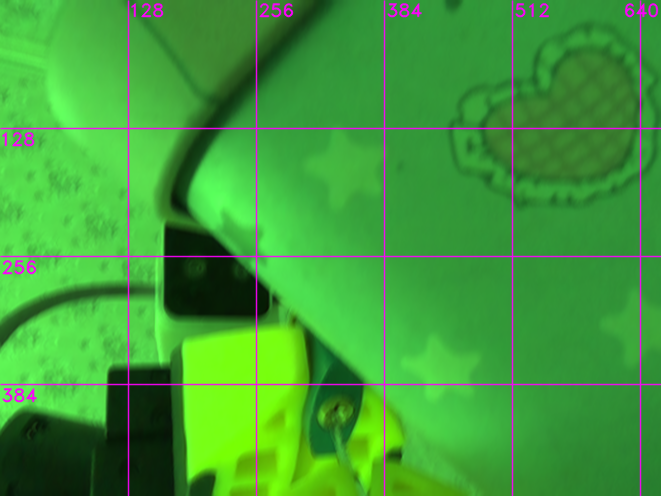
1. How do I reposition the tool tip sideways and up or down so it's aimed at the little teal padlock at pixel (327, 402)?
left: 0.3 inches / up: 0.3 inches
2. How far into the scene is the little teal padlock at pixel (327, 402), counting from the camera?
4.2 inches
